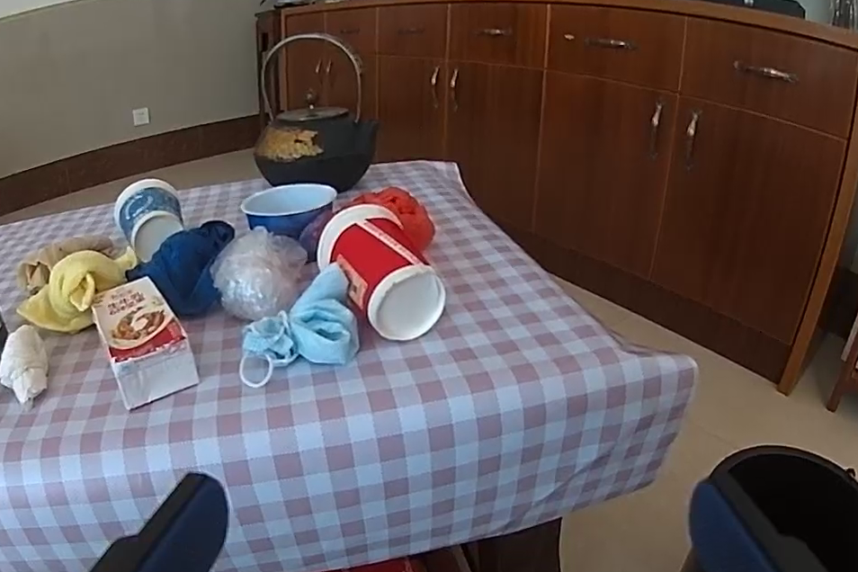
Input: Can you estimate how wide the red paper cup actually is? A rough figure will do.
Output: To grasp the red paper cup, the gripper must open about 5 cm.
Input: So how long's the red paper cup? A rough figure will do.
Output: From one end to the other, the red paper cup is roughly 10 cm.
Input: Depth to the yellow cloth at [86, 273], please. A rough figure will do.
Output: From the viewpoint of this photo, the yellow cloth at [86, 273] is 33 cm away.
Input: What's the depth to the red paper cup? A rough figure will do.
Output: Seen from the camera, the red paper cup lies at a depth of 33 cm.
